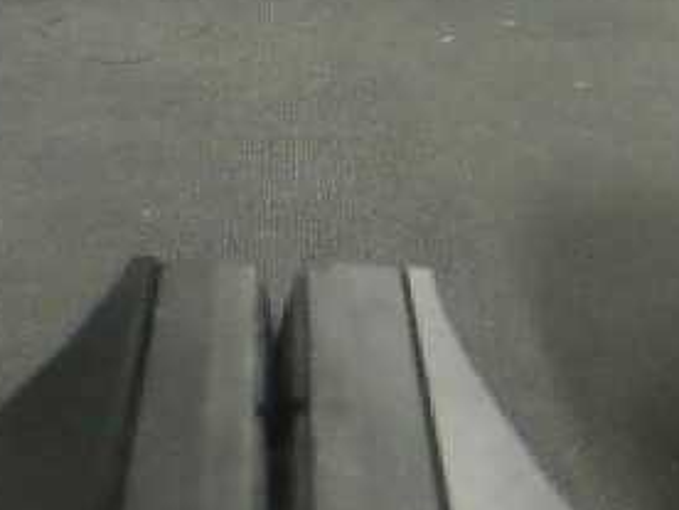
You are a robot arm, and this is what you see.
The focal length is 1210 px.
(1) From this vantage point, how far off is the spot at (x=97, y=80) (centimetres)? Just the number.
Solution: 67
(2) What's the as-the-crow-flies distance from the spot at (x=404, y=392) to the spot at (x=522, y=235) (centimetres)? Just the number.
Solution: 44
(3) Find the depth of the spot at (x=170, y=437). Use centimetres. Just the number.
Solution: 9
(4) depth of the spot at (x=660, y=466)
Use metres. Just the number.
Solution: 0.39
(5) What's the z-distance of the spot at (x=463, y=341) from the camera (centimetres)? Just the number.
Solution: 45
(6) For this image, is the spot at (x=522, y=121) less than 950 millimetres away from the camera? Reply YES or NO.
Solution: YES
